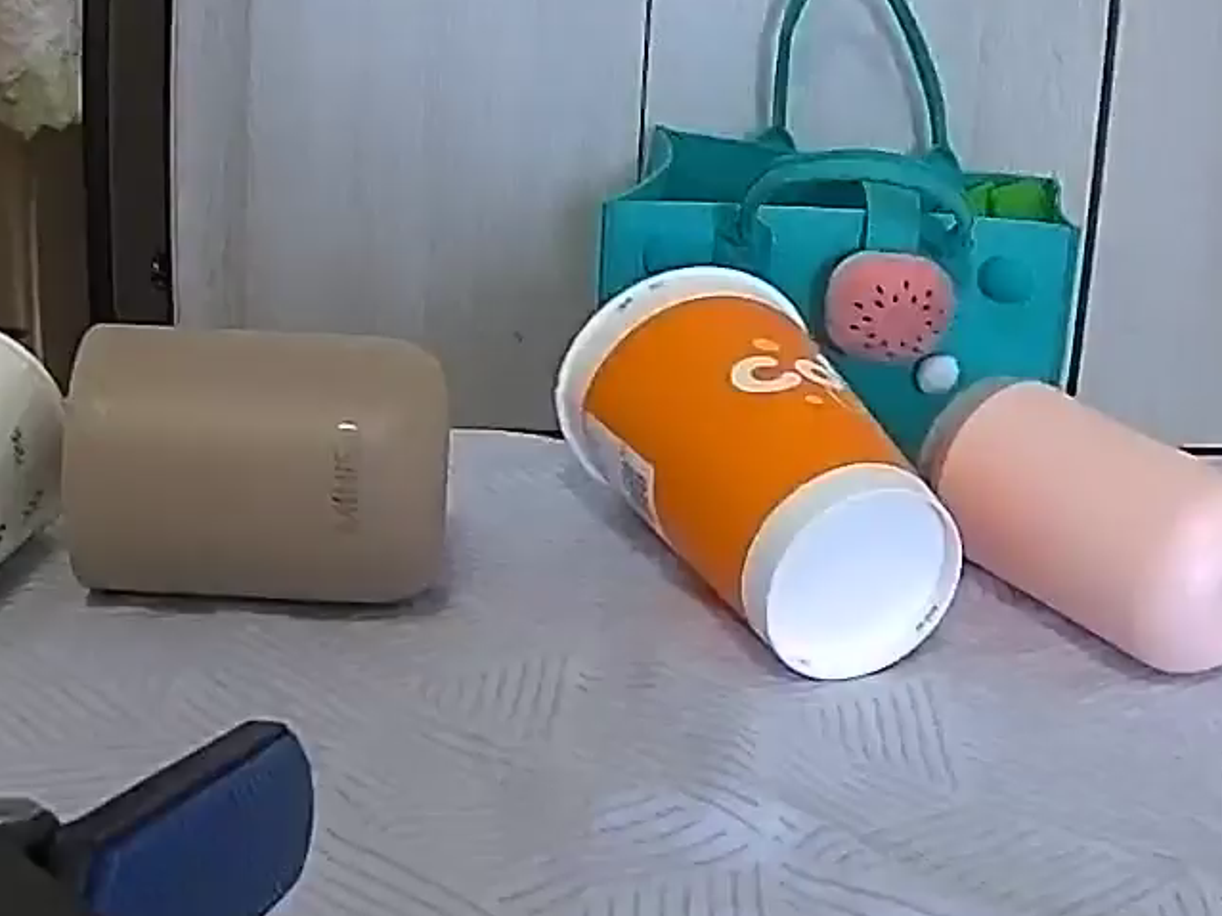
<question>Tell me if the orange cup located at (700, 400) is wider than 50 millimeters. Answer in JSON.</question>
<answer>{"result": true}</answer>
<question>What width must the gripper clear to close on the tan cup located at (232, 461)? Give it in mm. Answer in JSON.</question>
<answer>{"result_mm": 72}</answer>
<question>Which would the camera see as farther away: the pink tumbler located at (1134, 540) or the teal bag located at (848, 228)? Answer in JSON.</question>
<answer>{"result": "teal bag"}</answer>
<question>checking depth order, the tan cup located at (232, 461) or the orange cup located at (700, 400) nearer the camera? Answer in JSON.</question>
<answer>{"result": "tan cup"}</answer>
